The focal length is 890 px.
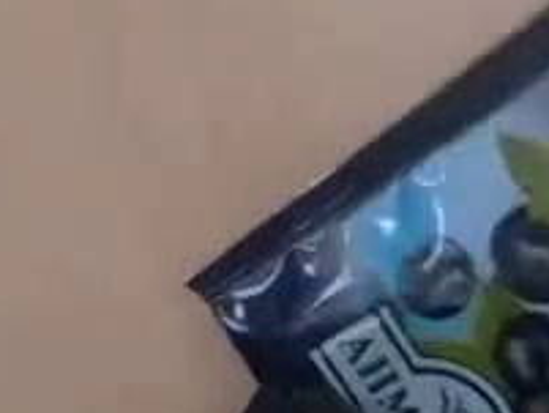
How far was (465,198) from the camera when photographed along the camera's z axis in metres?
0.107

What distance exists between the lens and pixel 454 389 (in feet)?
0.343

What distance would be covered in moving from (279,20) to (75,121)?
30 millimetres

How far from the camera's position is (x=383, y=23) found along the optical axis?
114mm

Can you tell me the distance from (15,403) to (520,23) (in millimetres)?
80

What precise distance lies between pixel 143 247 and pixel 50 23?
0.033 meters

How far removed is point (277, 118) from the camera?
115mm

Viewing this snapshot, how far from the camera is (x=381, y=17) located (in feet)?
0.375

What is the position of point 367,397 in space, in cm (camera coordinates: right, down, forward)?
(1.1, 2.3, 10.6)

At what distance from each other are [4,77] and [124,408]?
1.89 inches

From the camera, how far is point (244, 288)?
0.367 feet

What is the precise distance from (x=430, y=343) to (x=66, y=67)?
60 mm

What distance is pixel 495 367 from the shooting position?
0.104 metres

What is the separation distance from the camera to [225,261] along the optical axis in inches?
4.47

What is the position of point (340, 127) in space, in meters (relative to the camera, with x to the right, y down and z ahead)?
(0.008, -0.010, 0.114)

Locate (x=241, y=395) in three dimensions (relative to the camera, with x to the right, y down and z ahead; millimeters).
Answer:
(-4, 24, 111)

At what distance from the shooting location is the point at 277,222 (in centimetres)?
11.3
